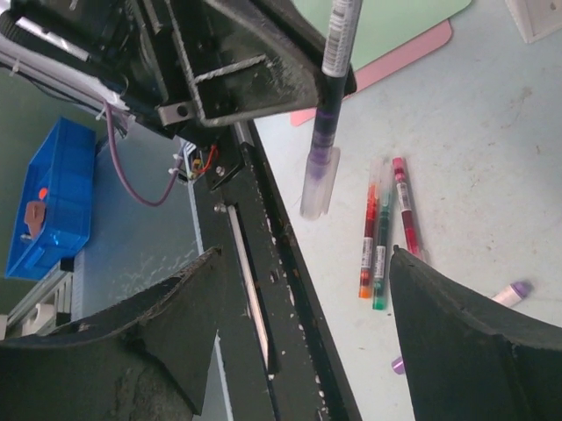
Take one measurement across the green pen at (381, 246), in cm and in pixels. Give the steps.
True size ≈ 14.7 cm
Endpoints: (378, 309), (387, 162)
Size in the image = √((387 − 378)² + (309 − 162)²) = 147 px
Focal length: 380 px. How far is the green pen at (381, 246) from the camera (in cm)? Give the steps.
Distance = focal length × true size / size in the image = 380 × 14.7 / 147 = 38.0 cm
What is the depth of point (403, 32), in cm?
42.8
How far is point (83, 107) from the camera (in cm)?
80.3
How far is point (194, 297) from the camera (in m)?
0.105
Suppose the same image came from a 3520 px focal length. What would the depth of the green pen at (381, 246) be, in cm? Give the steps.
Distance = focal length × true size / size in the image = 3520 × 14.7 / 147 = 352.0 cm
